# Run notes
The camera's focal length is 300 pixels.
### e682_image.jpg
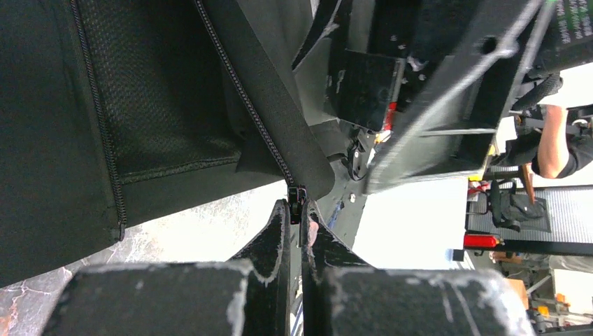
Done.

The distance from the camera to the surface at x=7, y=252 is 0.144 meters.
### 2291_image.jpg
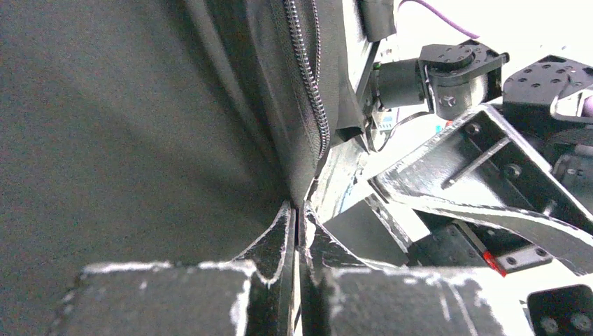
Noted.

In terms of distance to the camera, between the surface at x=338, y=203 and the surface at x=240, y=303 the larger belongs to the surface at x=338, y=203.
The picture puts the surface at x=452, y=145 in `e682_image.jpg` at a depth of 0.158 meters.
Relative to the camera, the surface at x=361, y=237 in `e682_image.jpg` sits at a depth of 0.398 meters.
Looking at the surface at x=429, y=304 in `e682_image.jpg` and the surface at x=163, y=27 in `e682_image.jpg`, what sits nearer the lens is the surface at x=429, y=304 in `e682_image.jpg`.
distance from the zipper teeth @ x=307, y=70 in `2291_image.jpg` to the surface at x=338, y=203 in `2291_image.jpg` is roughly 0.219 meters
